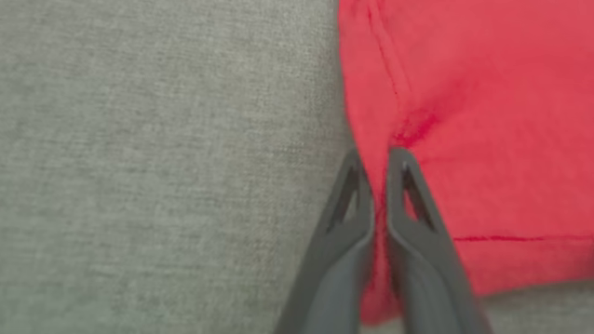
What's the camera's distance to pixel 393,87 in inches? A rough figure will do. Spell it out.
Six inches
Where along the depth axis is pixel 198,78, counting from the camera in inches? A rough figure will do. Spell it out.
Six inches
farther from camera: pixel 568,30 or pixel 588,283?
Pixel 568,30
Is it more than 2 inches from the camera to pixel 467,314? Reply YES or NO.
YES
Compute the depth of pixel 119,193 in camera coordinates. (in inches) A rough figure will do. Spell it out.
Five inches
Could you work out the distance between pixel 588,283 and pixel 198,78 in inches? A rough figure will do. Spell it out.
Six inches
